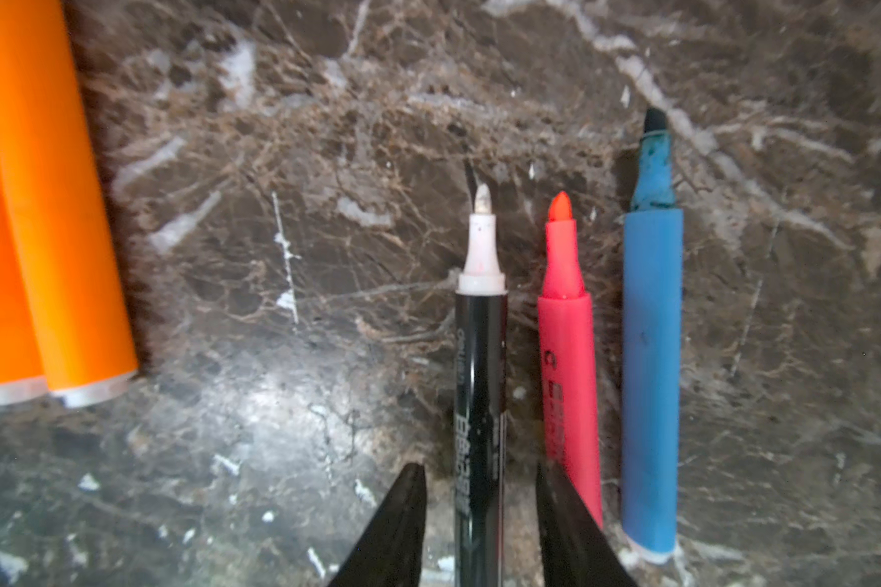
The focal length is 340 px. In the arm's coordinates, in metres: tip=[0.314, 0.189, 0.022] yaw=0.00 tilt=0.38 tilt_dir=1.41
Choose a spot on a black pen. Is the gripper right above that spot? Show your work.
Black pen: pixel (480, 406)
Going straight down, the gripper lands at: (482, 481)
Error right in the picture: about -0.001 m
Error up in the picture: about 0.023 m
Picture right, in the arm's axes = (cos(yaw), sin(yaw)) = (cos(0.00), sin(0.00)) = (1.000, 0.000)
Picture up, in the arm's axes = (-sin(yaw), cos(yaw)) = (0.000, 1.000)
Move = error right * picture right + error up * picture up = -0.001 * (1.000, 0.000) + 0.023 * (0.000, 1.000) = (-0.001, 0.023) m
Target = tip + move = (0.314, 0.189) + (-0.001, 0.023) = (0.313, 0.212) m
Length of the move = sqrt((-0.001)^2 + 0.023^2) = 0.023 m
Lined up (within 0.02 m)? 0.023 >= 0.02, so no
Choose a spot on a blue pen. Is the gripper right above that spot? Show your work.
Blue pen: pixel (651, 379)
Going straight down, the gripper lands at: (482, 481)
Error right in the picture: about 0.047 m
Error up in the picture: about 0.027 m
Picture right, in the arm's axes = (cos(yaw), sin(yaw)) = (cos(0.00), sin(0.00)) = (1.000, 0.000)
Picture up, in the arm's axes = (-sin(yaw), cos(yaw)) = (0.000, 1.000)
Move = error right * picture right + error up * picture up = 0.047 * (1.000, 0.000) + 0.027 * (0.000, 1.000) = (0.047, 0.027) m
Target = tip + move = (0.314, 0.189) + (0.047, 0.027) = (0.361, 0.216) m
Length of the move = sqrt(0.047^2 + 0.027^2) = 0.054 m
Lined up (within 0.02 m)? 0.054 >= 0.02, so no
